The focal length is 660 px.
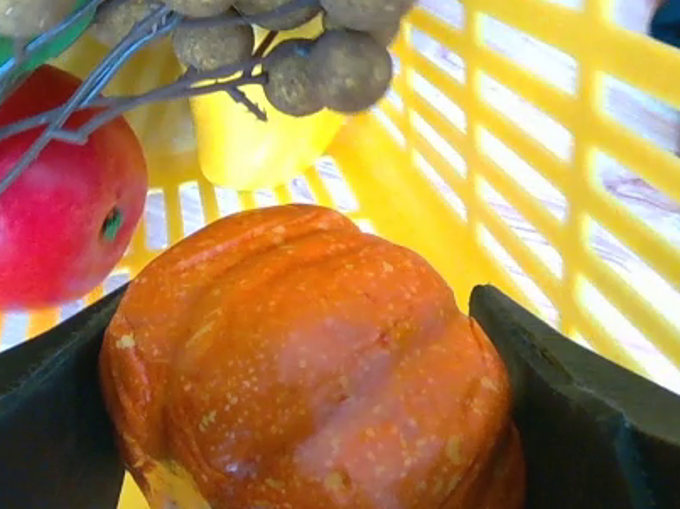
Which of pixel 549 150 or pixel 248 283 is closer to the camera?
pixel 248 283

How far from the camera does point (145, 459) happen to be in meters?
0.099

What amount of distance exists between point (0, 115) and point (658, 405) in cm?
15.9

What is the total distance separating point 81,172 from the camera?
18.1 cm

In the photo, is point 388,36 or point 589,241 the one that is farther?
point 388,36

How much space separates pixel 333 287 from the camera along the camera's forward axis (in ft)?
0.323

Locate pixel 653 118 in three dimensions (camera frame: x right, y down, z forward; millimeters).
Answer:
(158, -69, 325)

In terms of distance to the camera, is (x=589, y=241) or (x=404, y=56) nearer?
(x=589, y=241)

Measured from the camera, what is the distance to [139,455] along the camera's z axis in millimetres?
101

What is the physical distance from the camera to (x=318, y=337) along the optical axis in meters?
0.092

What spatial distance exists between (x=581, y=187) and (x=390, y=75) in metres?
0.062

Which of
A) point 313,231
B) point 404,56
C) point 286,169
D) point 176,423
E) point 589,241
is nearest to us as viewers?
point 176,423

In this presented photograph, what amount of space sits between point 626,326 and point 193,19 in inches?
4.78

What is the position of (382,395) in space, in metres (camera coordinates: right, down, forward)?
(0.006, 0.019, 0.091)

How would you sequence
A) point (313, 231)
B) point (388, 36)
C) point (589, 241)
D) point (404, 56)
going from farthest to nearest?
point (404, 56)
point (388, 36)
point (589, 241)
point (313, 231)

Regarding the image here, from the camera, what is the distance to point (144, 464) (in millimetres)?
100

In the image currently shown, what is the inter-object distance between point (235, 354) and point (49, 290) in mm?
121

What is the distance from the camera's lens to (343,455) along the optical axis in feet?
0.279

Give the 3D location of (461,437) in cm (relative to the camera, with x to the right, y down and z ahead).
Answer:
(1.7, 2.5, 9.2)

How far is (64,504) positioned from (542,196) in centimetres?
11.3

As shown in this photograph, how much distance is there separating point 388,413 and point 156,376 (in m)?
0.035

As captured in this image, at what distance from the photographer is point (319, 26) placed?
0.563 ft

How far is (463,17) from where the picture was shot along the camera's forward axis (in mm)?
163
